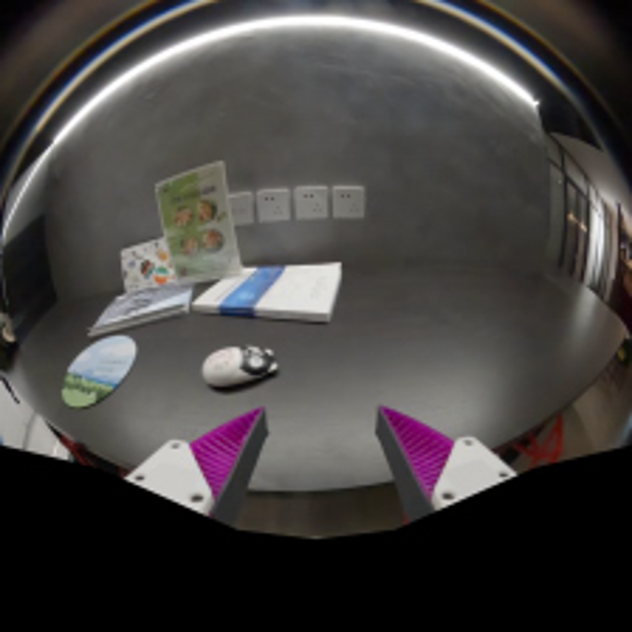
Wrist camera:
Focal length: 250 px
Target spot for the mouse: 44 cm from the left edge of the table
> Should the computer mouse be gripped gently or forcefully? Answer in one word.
Gently
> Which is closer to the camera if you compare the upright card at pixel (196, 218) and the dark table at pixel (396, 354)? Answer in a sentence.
Of the upright card at pixel (196, 218) and the dark table at pixel (396, 354), nearest the camera position is the dark table.
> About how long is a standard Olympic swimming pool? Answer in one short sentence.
An Olympic swimming pool is 50 metres long.
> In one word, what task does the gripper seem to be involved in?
Tidying
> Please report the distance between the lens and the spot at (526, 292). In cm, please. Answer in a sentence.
The spot at (526, 292) sits 54.6cm from the camera.
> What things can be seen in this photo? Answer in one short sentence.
There is a mouse, an oval mat with a landscape picture, some papers or booklets, upright cards, wall sockets and a gripper.
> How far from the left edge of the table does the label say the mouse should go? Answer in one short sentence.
The label says the mouse should go 44 cm from the left edge.
